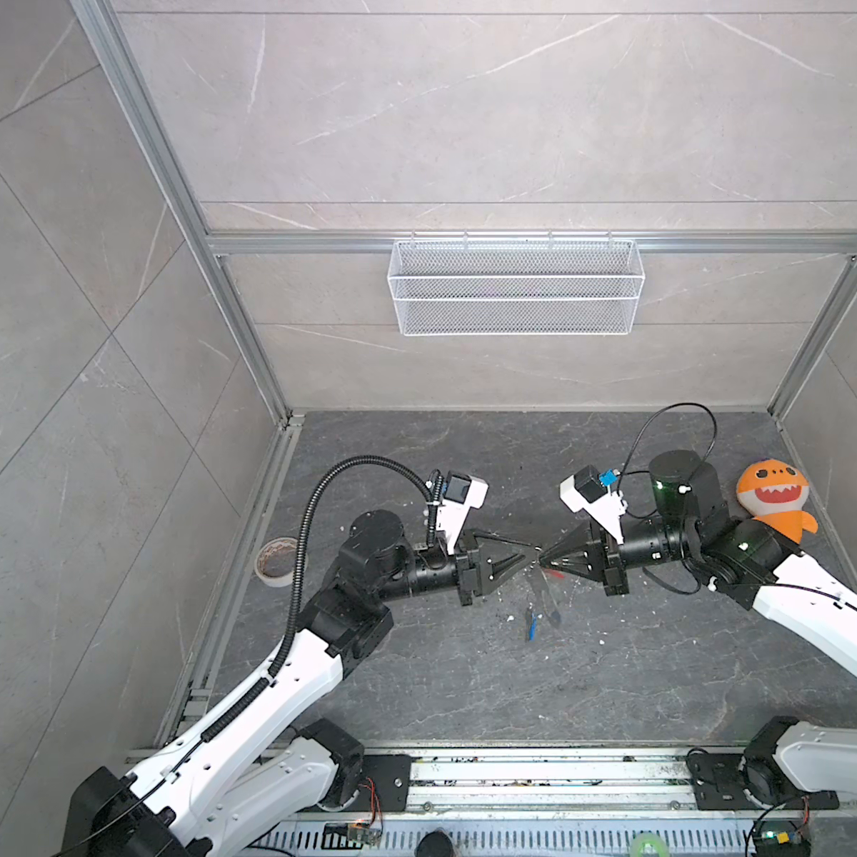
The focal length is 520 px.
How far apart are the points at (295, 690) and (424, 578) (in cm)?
17.0
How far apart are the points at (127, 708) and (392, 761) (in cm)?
40.3
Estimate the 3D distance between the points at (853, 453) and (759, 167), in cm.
56.8
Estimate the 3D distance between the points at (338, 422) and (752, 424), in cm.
97.1
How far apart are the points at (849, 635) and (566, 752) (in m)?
0.480
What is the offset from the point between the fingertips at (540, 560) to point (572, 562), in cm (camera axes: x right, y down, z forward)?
3.9, 0.2, -0.2
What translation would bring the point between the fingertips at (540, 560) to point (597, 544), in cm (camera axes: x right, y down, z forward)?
6.3, -2.8, -4.7
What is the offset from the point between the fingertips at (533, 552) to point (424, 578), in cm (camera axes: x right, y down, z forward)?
-12.7, 2.0, -5.4
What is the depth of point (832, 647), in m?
0.485
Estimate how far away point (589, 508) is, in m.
0.593
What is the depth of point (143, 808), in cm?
39.8
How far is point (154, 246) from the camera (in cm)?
82.3
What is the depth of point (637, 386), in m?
1.209
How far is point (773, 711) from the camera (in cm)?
82.1
